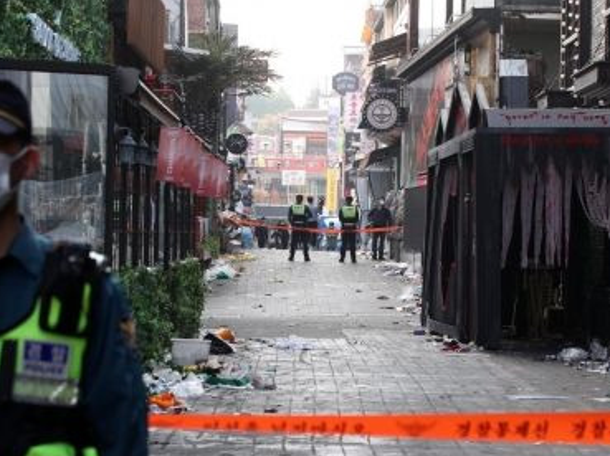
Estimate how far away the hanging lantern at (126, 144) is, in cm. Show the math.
Endpoints: (128, 128), (124, 164)
Real size ≈ 36.3 cm
Size in the image = √((128 - 124)² + (164 - 128)²) = 36 px
Focal length ≈ 1460 px
Depth = focal length × real size / size in the image = 1460 × 36.3 / 36 = 1472.2 cm
